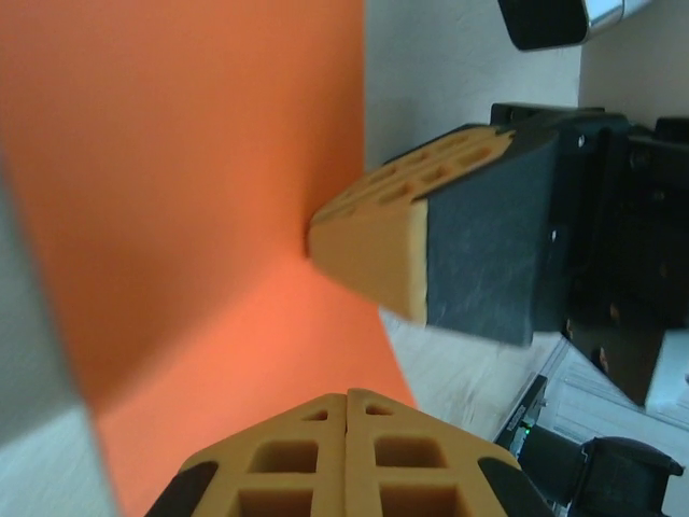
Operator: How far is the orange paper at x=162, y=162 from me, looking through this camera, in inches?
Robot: 3.5 in from the camera.
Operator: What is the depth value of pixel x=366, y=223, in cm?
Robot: It's about 11.1 cm away.
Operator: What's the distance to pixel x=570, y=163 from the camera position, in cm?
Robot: 10.7 cm from the camera.
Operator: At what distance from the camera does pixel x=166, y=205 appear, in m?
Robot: Estimated at 0.092 m.
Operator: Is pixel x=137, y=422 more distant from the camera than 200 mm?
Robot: no
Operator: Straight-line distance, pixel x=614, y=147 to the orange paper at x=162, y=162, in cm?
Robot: ~10.9 cm
